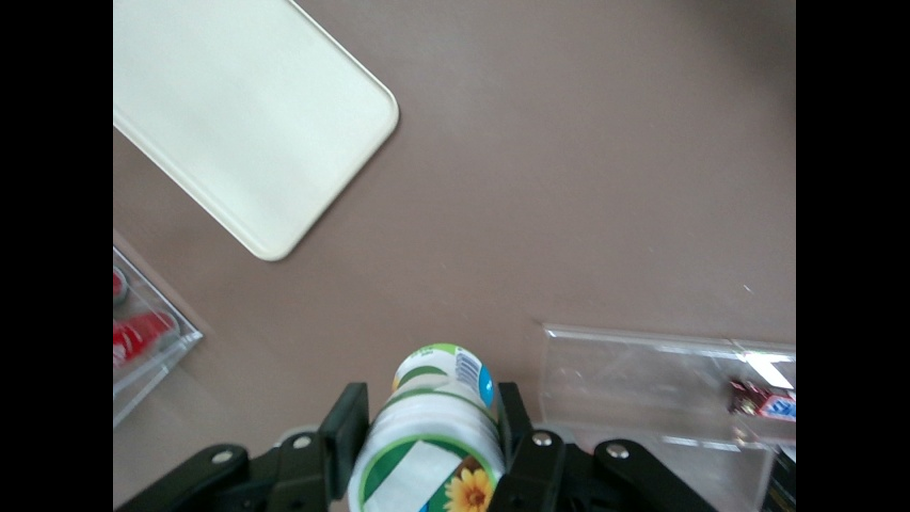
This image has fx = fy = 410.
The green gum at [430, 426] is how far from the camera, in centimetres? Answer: 13.3cm
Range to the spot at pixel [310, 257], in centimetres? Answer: 52.7cm
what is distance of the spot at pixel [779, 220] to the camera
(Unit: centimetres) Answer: 47.8cm
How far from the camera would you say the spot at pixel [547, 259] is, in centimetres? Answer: 50.4cm
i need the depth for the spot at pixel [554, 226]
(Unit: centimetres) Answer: 49.9cm
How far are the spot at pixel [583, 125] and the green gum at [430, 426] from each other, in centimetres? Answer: 43.7cm
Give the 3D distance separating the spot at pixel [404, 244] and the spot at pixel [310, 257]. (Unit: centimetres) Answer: 12.4cm
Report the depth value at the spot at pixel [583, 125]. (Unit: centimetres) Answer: 48.4cm
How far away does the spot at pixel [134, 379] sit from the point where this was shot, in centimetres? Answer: 52.5cm
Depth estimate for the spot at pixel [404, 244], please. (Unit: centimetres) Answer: 51.6cm
